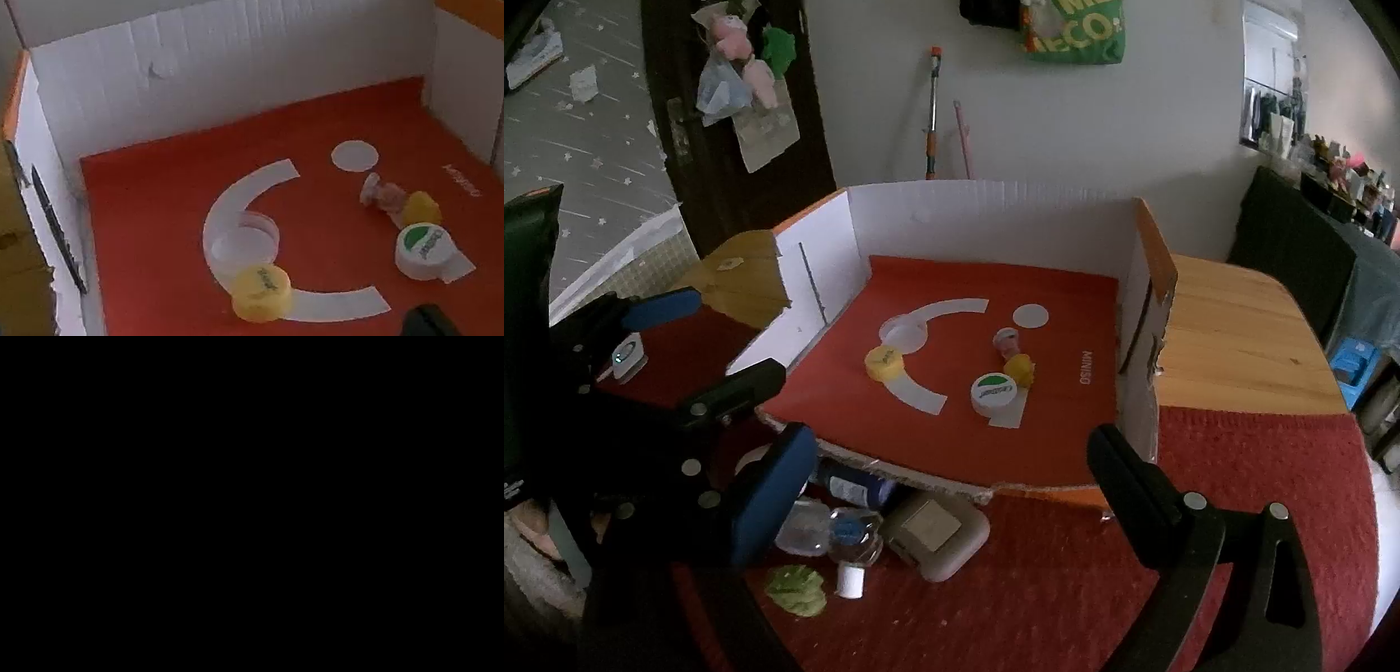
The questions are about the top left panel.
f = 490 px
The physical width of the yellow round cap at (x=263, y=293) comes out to 3.0 cm.
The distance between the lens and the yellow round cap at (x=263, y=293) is 22.7 cm.
